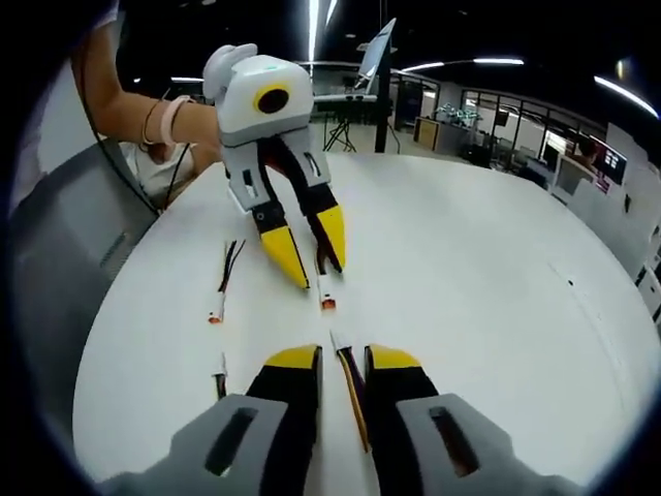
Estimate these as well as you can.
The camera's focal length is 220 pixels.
### Is pixel (431, 326) less than 30 centimeters from the camera?
Yes

### closer one? pixel (382, 203) / pixel (423, 250)
pixel (423, 250)

### Please report the distance between the lens and pixel (431, 167). Answer in centimeters.
47.3

### distance camera pixel (212, 111)
Answer in centimeters.
15.9

### Could you estimate how far pixel (289, 246) is from the camera (centimeters)?
15.1

### What is the depth value of pixel (210, 328) (centimeters)?
13.2

